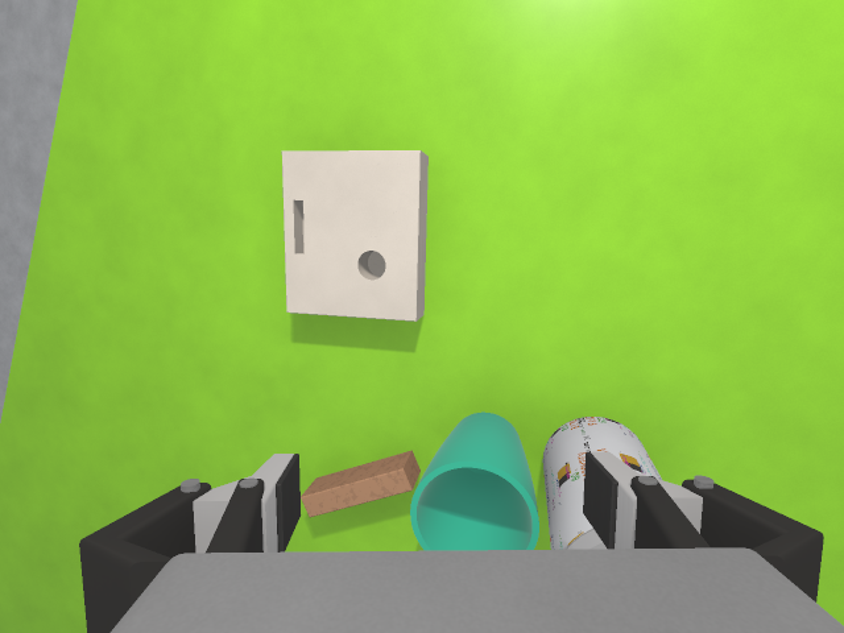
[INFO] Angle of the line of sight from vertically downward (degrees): 16°
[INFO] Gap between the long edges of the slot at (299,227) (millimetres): 7 millimeters
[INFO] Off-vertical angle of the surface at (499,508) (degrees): 7°
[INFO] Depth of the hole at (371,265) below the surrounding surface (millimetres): 20 millimeters
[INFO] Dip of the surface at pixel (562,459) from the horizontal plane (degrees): 90°
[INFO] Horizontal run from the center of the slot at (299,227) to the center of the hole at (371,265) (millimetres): 54 millimeters
